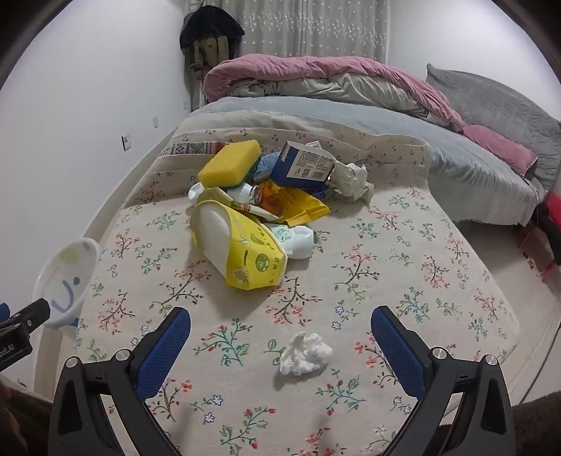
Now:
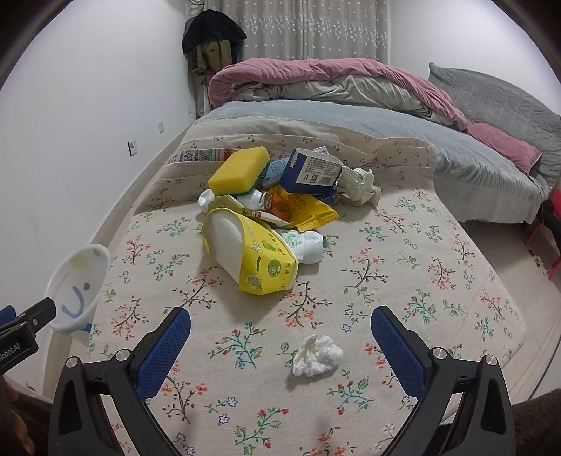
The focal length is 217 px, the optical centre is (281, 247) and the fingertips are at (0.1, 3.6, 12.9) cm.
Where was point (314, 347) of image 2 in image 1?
[302, 345]
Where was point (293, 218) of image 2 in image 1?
[283, 213]
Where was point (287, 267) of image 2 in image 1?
[276, 262]
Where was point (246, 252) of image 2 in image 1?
[234, 245]
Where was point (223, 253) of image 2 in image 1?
[211, 247]
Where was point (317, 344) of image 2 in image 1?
[305, 342]
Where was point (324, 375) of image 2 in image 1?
[313, 374]
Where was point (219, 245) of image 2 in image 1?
[207, 238]
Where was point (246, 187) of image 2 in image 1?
[236, 180]
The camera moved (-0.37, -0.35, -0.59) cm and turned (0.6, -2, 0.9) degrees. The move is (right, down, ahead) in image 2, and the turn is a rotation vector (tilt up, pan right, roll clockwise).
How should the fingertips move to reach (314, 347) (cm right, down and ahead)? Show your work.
Same point in image 1: (302, 345)
Lens distortion: small
Without the rotation = (302, 345) rotated by (-0.6, 2, -0.9) degrees = (311, 348)
Parallax in x = 311 - 314 = -3 px, too small to triangulate
Depth ~ 16.6 cm
Right of the camera ~ 2.7 cm
Down from the camera ~ 8.4 cm
From the fingertips = (right, down, depth) - fingertips = (2.7, 8.4, 16.6) - (0.1, 3.6, 12.9) = (2.6, 4.8, 3.7) cm
Would closing now pinch that exact spot? no
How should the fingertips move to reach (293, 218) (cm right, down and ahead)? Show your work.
Same point in image 1: (283, 213)
Lens distortion: small
Without the rotation = (283, 213) rotated by (-0.6, 2, -0.9) degrees = (290, 215)
Parallax in x = 290 - 293 = -3 px, too small to triangulate
Depth ~ 29.3 cm
Right of the camera = (x - centre x) * depth / focal length = (293 - 281) * 29.3 / 217 = 1.6 cm
Down from the camera = (y - centre y) * depth / focal length = (218 - 247) * 29.3 / 217 = -3.9 cm
From the fingertips = (right, down, depth) - fingertips = (1.6, -3.9, 29.3) - (0.1, 3.6, 12.9) = (1.5, -7.5, 16.4) cm
Would closing now pinch that exact spot? no
